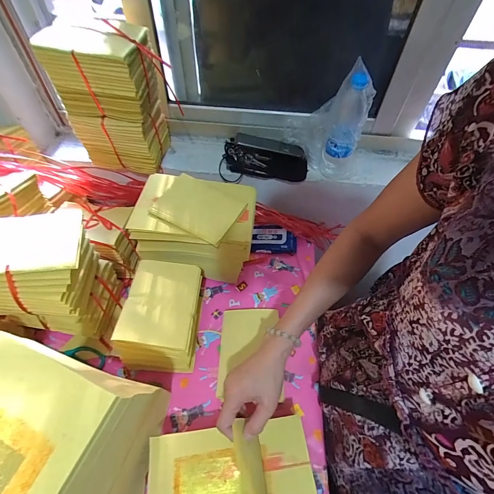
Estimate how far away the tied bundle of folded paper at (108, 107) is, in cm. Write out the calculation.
Edges: (99, 20), (99, 166)
Real size ~ 32.9 cm
Size in the image = 166 - 20 = 146 px
Focal length ~ 290 px
Distance = focal length * real size / size in the image = 290 * 32.9 / 146 = 65.3 cm
